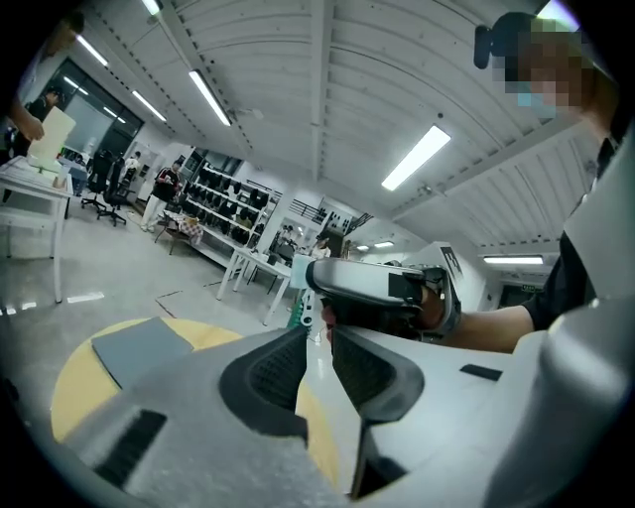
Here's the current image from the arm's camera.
Input: is point (x=351, y=144) nearer to camera compared to point (x=290, y=154)
Answer yes or no.
Output: Yes.
Input: What's the z-distance of point (x=193, y=276) from the camera? (Unit: metres) A rough figure will do.
Output: Approximately 2.0 metres.
Input: distance point (x=364, y=156) and point (x=284, y=260)
(Unit: metres) A rough figure will do.
Output: Estimated: 2.9 metres.
Input: What's the distance from my viewpoint to point (x=215, y=185)? (Unit: metres) A rough figure will do.
Output: It's about 2.9 metres away.
Input: is point (x=350, y=286) behind point (x=364, y=156) depth-wise
Answer yes or no.
Output: No.
Input: At what distance from the camera does point (x=284, y=260) appear? (Unit: metres) A rough figure will do.
Output: The camera is 3.8 metres from point (x=284, y=260).
Input: What is the Euclidean distance between point (x=350, y=286) and point (x=351, y=144)? (Unit: metres) A rough figure will do.
Output: Close to 2.7 metres.
Input: So how far is point (x=215, y=185) from point (x=290, y=154)? (Unit: metres) A rough figure will do.
Output: I'd say 1.8 metres.
